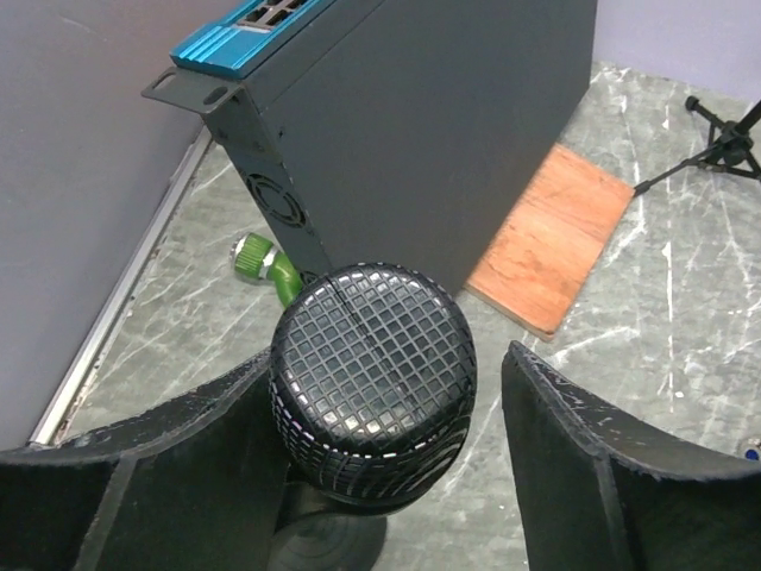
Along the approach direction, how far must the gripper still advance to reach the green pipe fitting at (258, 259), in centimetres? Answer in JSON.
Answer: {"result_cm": 22.4}
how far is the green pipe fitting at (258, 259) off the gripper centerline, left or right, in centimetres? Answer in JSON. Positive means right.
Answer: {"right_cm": -14.3}
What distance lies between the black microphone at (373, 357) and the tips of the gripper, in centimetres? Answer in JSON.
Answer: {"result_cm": 4.2}
